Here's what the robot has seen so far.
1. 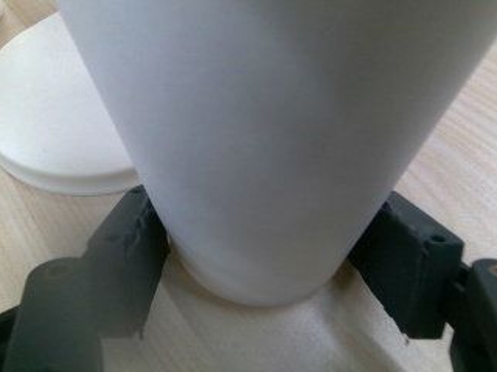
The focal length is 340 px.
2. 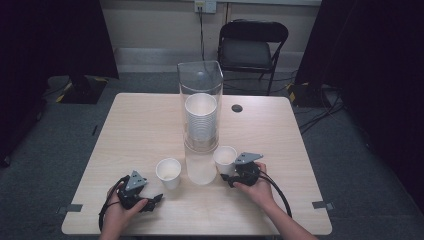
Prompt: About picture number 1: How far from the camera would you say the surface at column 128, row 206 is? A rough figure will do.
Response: Approx. 0.08 m.

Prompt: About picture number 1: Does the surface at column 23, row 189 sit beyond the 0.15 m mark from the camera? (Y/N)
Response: N.

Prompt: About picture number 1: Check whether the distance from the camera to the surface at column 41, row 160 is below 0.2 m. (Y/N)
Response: Y.

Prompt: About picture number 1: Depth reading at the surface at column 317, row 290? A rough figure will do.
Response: Approx. 0.10 m.

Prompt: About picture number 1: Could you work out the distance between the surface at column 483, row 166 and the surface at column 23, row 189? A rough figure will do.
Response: Approx. 0.17 m.

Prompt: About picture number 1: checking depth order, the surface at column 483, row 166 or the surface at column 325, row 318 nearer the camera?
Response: The surface at column 325, row 318.

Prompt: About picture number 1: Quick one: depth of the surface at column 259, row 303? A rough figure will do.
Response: Approx. 0.10 m.

